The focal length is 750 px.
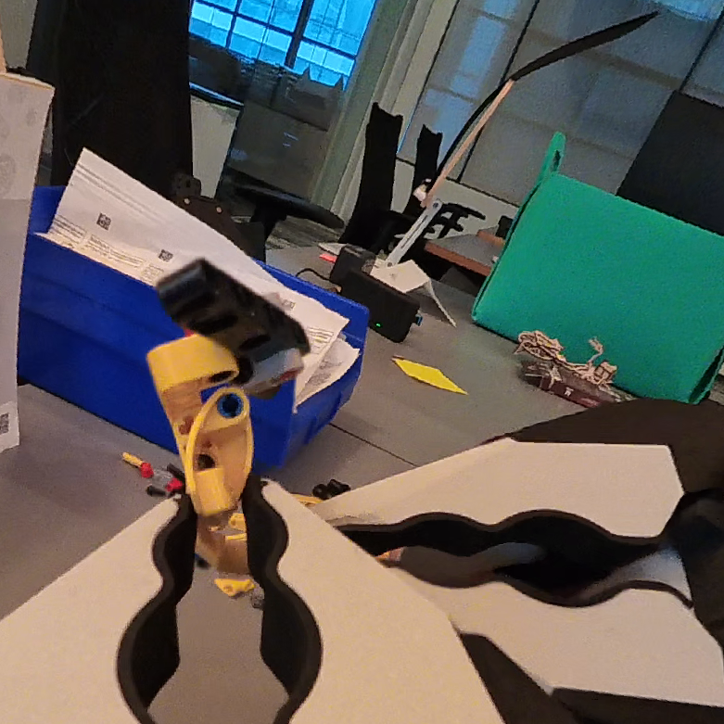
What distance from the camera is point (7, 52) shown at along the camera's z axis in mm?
5100

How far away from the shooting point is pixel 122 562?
3.95 inches

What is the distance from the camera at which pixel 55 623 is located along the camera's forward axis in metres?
0.086

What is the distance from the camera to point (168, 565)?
0.346ft

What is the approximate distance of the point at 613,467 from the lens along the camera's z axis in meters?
0.189
